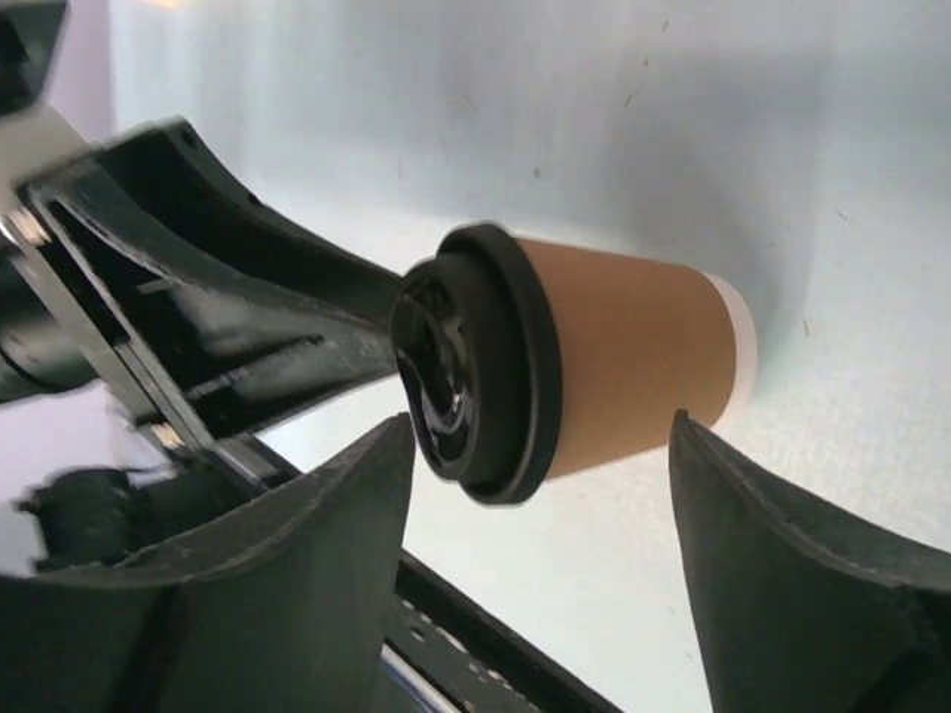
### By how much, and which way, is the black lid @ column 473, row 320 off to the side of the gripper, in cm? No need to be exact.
Estimate: 2 cm left.

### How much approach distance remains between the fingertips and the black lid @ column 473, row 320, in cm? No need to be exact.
4 cm in the pointing direction.

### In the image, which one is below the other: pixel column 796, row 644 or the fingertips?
In the image, pixel column 796, row 644 is below the fingertips.

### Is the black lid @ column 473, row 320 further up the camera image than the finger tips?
Yes.

